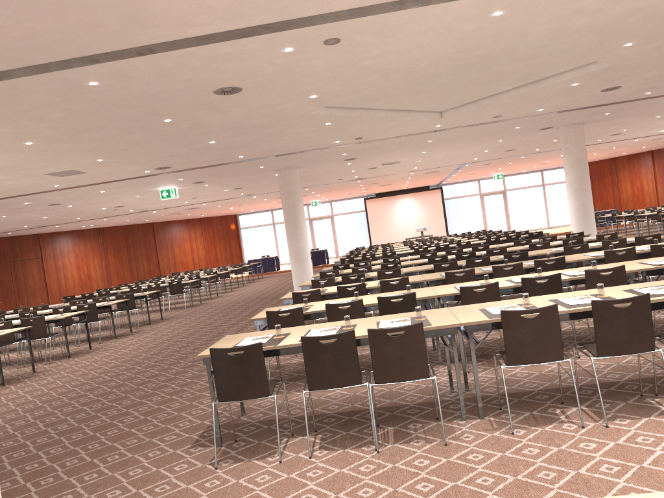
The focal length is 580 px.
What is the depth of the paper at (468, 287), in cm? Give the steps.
Edges: (456, 288), (483, 287)
Physical size ≈ 33.4 cm
Size in the image = √((483 − 456)² + (288 − 287)²) = 27 px
Depth = focal length × physical size ÷ size in the image = 580 × 33.4 ÷ 27 = 717.5 cm
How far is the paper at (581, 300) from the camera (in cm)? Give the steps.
Edges: (562, 302), (598, 298)
Physical size ≈ 32.4 cm
Size in the image = √((598 − 562)² + (302 − 298)²) = 36 px
Depth = focal length × physical size ÷ size in the image = 580 × 32.4 ÷ 36 = 522.0 cm
